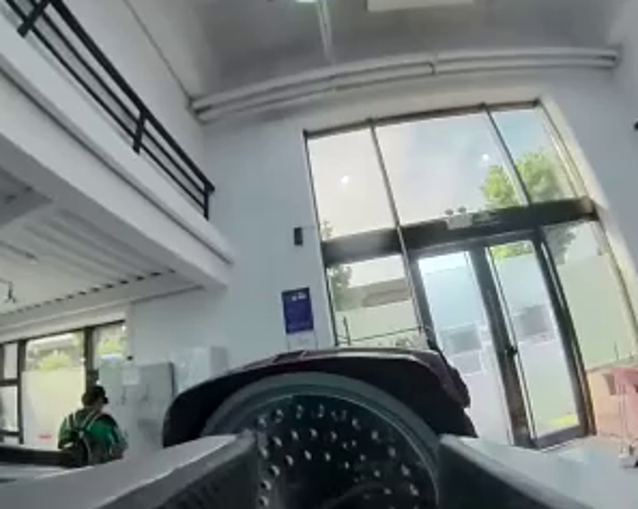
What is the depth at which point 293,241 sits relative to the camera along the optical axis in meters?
3.535

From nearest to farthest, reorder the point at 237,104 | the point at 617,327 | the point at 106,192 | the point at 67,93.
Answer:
1. the point at 67,93
2. the point at 106,192
3. the point at 617,327
4. the point at 237,104

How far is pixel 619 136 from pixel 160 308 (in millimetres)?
6226

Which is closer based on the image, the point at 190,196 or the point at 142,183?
the point at 142,183

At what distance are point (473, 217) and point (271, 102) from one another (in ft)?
9.423

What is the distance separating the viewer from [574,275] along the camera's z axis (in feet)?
10.099

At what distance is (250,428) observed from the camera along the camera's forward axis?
0.817 feet

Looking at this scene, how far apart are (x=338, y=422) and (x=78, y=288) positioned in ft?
14.418

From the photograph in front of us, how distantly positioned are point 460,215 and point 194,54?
3.847 m

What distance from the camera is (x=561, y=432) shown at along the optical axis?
2.540 m

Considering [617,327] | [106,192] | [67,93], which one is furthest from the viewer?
[617,327]

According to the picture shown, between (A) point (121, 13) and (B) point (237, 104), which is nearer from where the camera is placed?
(A) point (121, 13)

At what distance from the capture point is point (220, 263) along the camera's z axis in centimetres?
335.8

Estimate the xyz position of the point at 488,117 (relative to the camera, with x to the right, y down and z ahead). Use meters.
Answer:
(2.300, -1.940, 4.003)

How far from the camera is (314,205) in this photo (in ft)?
12.219

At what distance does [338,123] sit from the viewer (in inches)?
167.70

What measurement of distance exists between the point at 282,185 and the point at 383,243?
1.367 meters

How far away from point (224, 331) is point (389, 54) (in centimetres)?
411.2

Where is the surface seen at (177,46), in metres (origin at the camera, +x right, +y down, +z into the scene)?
(-1.643, -2.409, 3.317)

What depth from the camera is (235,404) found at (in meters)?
0.252

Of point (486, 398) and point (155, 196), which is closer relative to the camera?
point (155, 196)

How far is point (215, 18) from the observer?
375.9cm

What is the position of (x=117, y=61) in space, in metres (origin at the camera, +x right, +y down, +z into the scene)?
(-1.834, -1.768, 2.515)
